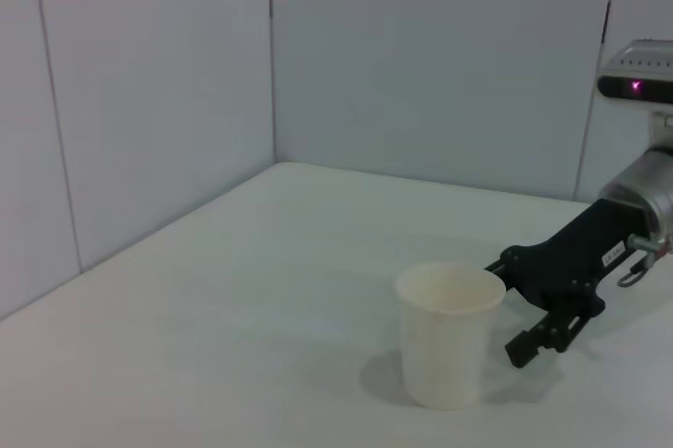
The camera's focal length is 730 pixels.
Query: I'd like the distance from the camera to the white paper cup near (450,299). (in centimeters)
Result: 50 centimeters
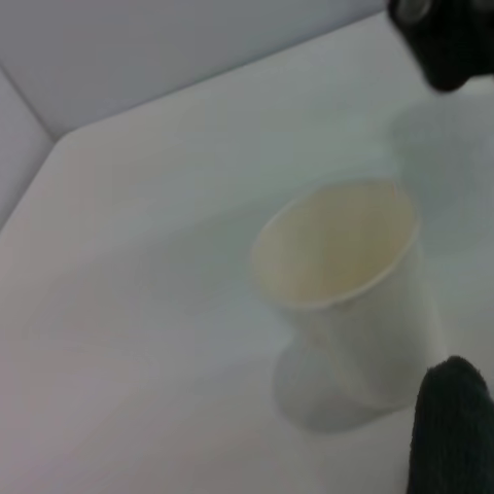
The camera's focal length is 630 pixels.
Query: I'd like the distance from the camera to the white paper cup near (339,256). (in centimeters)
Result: 27 centimeters
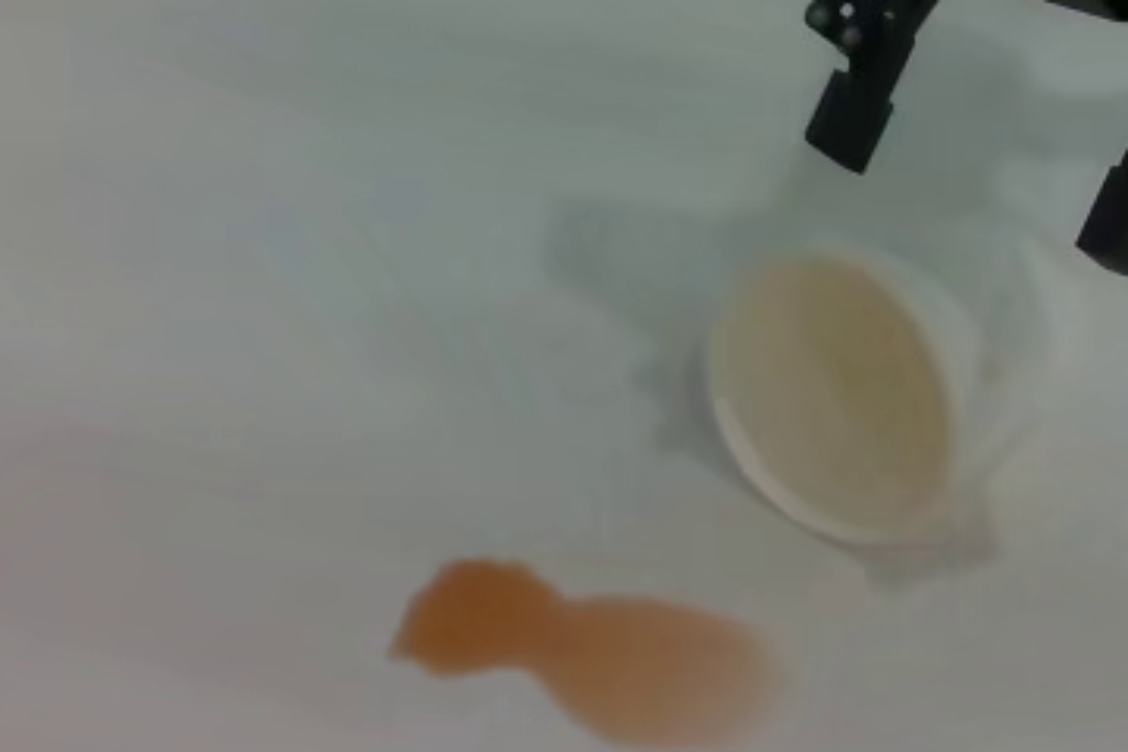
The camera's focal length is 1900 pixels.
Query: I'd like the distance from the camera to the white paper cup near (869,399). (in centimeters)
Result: 48 centimeters
